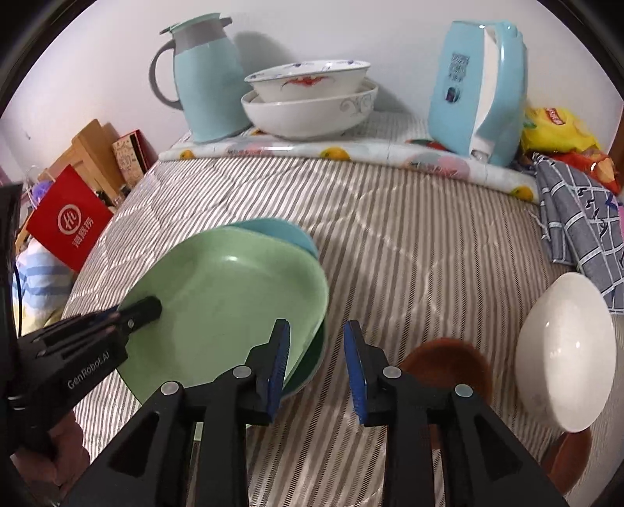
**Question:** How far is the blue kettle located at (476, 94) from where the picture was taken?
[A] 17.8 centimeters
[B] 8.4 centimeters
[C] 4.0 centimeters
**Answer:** [A]

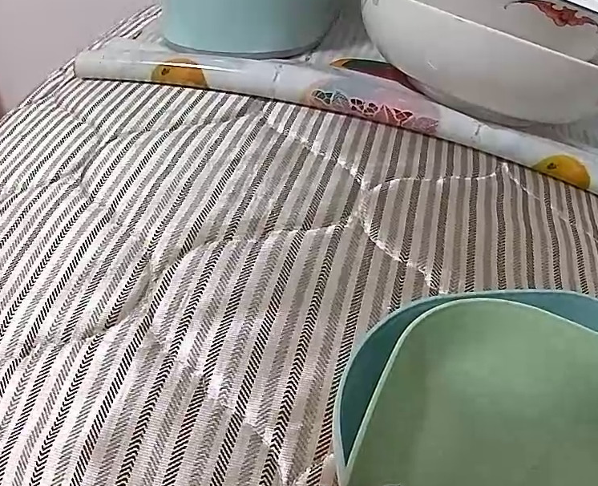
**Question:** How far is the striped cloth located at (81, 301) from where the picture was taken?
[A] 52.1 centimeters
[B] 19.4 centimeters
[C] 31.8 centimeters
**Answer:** [B]

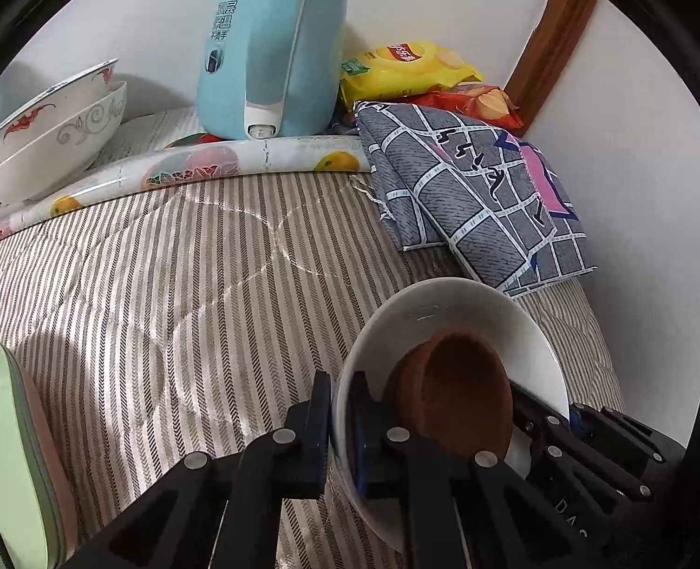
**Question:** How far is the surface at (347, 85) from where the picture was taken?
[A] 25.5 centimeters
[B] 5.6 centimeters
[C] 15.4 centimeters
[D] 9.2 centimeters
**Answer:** [A]

